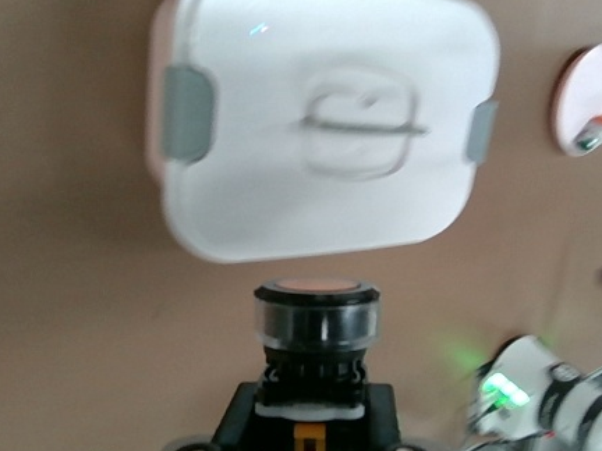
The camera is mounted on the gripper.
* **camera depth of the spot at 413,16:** 18.0 inches
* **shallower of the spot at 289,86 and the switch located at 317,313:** The switch located at 317,313
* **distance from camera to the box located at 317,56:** 16.6 inches
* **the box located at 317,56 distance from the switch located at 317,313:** 12.8 inches
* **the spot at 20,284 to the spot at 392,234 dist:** 13.9 inches
